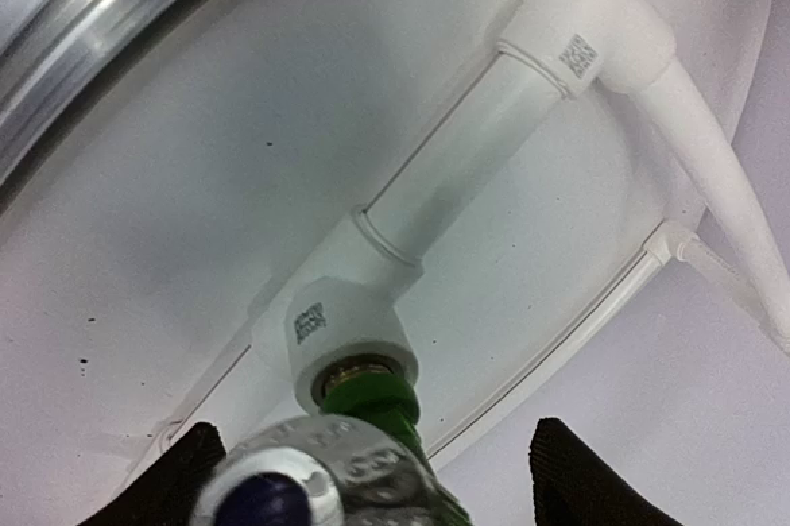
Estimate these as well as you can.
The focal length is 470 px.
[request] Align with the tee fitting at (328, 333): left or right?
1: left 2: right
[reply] 1
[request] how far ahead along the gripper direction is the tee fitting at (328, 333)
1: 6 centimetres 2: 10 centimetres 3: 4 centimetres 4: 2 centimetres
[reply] 3
